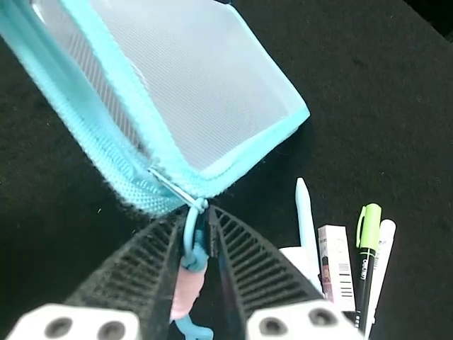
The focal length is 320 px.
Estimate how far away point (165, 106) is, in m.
0.193
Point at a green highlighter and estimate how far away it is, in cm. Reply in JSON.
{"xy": [367, 242], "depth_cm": 25.4}
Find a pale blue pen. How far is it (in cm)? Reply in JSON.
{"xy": [302, 197], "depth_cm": 26.1}
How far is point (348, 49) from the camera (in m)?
0.326
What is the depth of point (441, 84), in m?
0.338
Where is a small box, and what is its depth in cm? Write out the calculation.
Position in the image: (334, 251)
Edge pixels: (321, 270), (350, 267)
Apparent span = sqrt((350 - 321)^2 + (270 - 267)^2) = 29 px
Real span ≈ 2.2 cm
Depth = focal length * real span / apparent span = 320 * 2.2 / 29 = 24.3 cm
